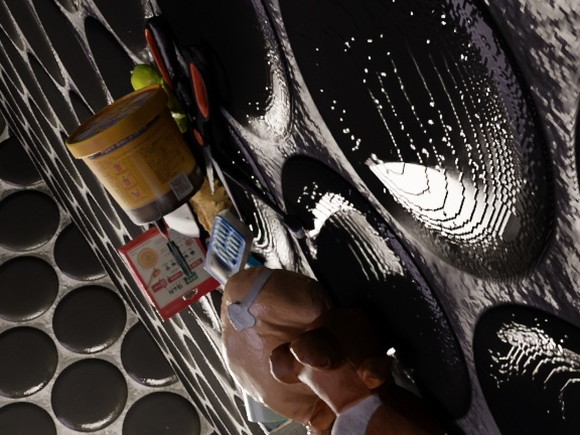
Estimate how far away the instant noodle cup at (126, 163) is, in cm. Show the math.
Edges: (107, 105), (172, 211)
True size parallel to the image plane ≈ 13.4 cm
Apparent size = √((172 − 107)² + (211 − 105)²) = 124 px
Focal length ≈ 920 px
Distance from the camera = focal length × true size ÷ apparent size = 920 × 13.4 ÷ 124 = 99.4 cm
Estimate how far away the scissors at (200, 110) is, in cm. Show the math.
Edges: (152, 17), (210, 228)
True size parallel to the image plane ≈ 22.3 cm
Apparent size = √((210 − 152)² + (228 − 17)²) = 219 px
Distance from the camera = focal length × true size ÷ apparent size = 920 × 22.3 ÷ 219 = 93.7 cm
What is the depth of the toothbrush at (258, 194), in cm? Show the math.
Edges: (207, 149), (306, 234)
True size parallel to the image plane ≈ 13.4 cm
Apparent size = √((306 − 207)² + (234 − 149)²) = 130 px
Distance from the camera = focal length × true size ÷ apparent size = 920 × 13.4 ÷ 130 = 94.8 cm
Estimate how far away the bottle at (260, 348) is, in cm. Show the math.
Edges: (321, 289), (320, 430)
True size parallel to the image plane ≈ 16.5 cm
Apparent size = √((321 − 320)² + (430 − 289)²) = 141 px
Distance from the camera = focal length × true size ÷ apparent size = 920 × 16.5 ÷ 141 = 107.7 cm
